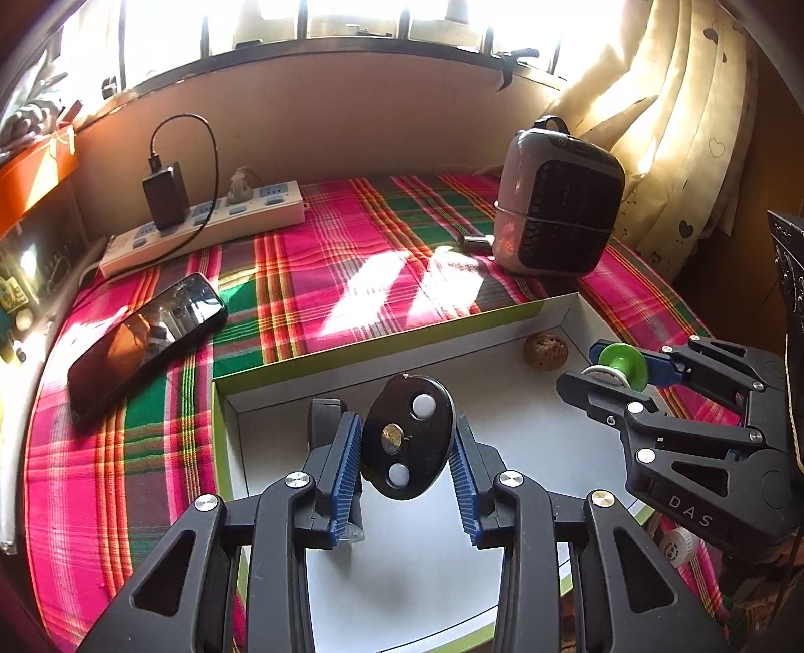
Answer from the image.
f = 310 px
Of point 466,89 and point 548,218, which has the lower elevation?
point 548,218

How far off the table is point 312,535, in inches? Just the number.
2.9

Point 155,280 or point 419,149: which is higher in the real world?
point 419,149

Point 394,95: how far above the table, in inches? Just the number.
4.9

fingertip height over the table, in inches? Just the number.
1.2

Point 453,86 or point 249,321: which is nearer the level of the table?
point 249,321

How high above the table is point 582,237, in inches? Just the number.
2.2

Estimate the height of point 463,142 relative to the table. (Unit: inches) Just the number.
2.1

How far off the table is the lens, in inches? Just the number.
6.0

